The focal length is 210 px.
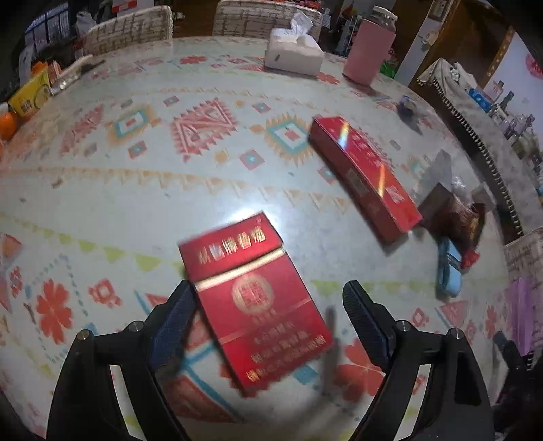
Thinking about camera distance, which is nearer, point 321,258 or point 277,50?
point 321,258

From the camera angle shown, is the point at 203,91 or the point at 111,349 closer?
the point at 111,349

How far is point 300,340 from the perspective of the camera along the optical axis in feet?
0.327

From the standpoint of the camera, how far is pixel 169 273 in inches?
4.88

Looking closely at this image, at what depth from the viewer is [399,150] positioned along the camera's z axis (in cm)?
23.5

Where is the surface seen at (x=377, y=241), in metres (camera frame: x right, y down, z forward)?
(0.091, 0.014, 0.162)

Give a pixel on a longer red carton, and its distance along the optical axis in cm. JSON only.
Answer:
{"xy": [362, 176], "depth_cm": 16.0}

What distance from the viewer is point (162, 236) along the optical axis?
13.4 cm

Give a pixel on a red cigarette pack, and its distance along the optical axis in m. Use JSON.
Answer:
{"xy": [254, 298], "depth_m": 0.105}

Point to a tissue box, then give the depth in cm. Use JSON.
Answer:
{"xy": [293, 56], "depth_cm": 25.5}

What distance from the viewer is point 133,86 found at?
0.219 metres

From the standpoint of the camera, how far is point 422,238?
0.570 ft

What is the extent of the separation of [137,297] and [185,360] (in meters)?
0.051

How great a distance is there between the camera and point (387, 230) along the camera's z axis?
154 mm

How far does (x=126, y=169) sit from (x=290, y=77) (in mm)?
280

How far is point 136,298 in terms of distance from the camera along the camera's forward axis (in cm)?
11.1

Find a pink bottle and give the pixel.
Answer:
(369,51)

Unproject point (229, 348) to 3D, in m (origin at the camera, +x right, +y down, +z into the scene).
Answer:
(-0.021, 0.063, 0.093)

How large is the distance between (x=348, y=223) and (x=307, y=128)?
0.119 meters

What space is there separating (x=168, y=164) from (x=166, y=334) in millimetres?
142

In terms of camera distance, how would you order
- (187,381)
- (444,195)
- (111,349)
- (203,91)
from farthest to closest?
(203,91), (444,195), (187,381), (111,349)
